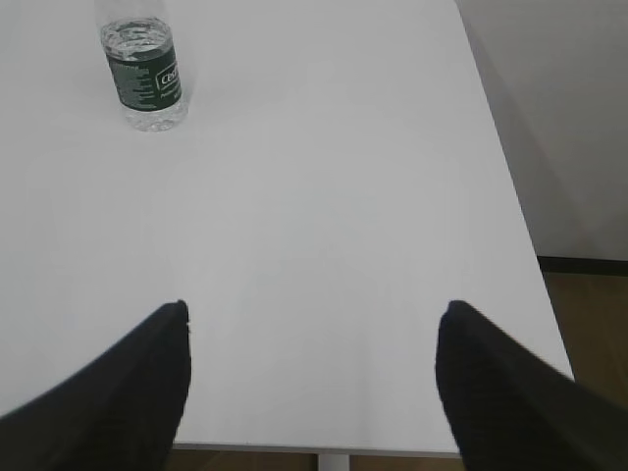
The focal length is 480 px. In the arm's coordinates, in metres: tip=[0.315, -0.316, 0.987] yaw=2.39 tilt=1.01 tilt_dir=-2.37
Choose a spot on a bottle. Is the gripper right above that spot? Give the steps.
Bottle: pixel (135, 36)
Spot straight below the gripper: (283, 450)
Error right in the image ≈ -0.130 m
Error up in the image ≈ 0.309 m
Image right, in the arm's axes = (cos(yaw), sin(yaw)) = (cos(2.39), sin(2.39)) = (-0.731, 0.683)
Image up, in the arm's axes = (-sin(yaw), cos(yaw)) = (-0.683, -0.731)
Move = error right × image right + error up × image up = -0.130 × (-0.731, 0.683) + 0.309 × (-0.683, -0.731) = (-0.116, -0.315) m
Target = tip + move = (0.315, -0.316) + (-0.116, -0.315) = (0.199, -0.631) m
Distance to move = √((-0.116)² + (-0.315)²) = 0.336 m
Lined up (within 0.02 m)? 0.336 ≥ 0.02, so no
